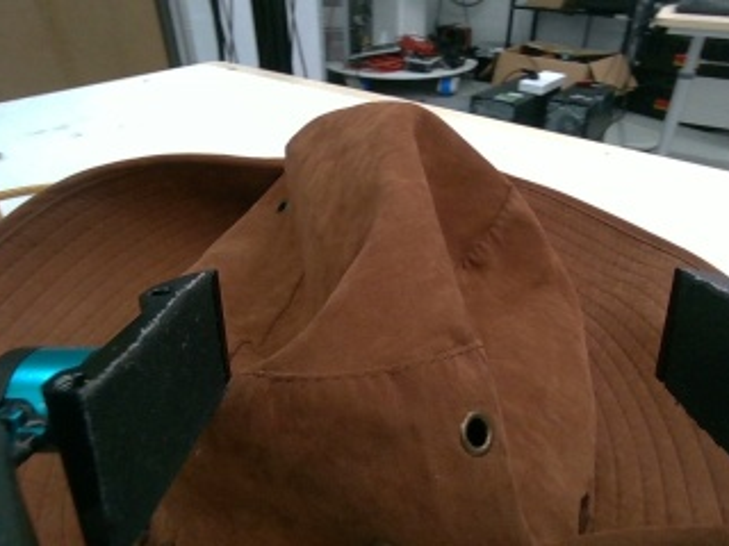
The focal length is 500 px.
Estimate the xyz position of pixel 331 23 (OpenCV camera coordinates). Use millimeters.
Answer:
(-187, -1437, 2851)

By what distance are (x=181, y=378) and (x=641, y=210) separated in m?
0.36

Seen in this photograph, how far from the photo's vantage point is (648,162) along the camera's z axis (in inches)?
16.64

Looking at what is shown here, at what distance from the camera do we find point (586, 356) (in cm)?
16.6

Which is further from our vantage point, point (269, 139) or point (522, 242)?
point (269, 139)

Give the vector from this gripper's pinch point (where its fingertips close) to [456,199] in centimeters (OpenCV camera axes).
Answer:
(1.8, -3.3, 6.3)

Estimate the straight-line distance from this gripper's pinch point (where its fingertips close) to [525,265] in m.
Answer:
0.08

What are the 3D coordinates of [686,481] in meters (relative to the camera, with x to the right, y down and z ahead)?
(0.108, 0.070, 0.159)

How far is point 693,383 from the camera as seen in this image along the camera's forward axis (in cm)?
8.7

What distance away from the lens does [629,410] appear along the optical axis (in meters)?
0.18

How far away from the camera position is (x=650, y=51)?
2332 millimetres

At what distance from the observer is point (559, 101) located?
1.64 metres

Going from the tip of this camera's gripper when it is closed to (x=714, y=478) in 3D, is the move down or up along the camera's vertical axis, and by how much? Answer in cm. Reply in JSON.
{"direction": "down", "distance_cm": 6.2}

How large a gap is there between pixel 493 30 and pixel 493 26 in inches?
1.08

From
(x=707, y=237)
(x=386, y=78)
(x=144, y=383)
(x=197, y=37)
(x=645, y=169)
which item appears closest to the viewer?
(x=144, y=383)

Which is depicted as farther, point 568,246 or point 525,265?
point 568,246

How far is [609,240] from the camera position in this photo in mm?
248

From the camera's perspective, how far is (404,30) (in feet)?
9.83

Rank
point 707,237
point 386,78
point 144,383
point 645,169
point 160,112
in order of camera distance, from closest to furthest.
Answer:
point 144,383 → point 707,237 → point 645,169 → point 160,112 → point 386,78

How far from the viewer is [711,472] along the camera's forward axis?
6.27 inches

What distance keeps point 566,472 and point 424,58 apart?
3122 millimetres

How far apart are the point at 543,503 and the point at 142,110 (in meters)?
0.60

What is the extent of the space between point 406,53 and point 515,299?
3.09m

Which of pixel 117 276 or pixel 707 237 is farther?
pixel 707 237

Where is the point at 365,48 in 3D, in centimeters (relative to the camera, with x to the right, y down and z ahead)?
(1.0, -138.5, 304.9)

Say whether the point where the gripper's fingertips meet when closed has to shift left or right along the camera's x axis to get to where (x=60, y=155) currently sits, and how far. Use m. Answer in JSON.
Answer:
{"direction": "left", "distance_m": 0.291}

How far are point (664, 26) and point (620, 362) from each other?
52.96 inches
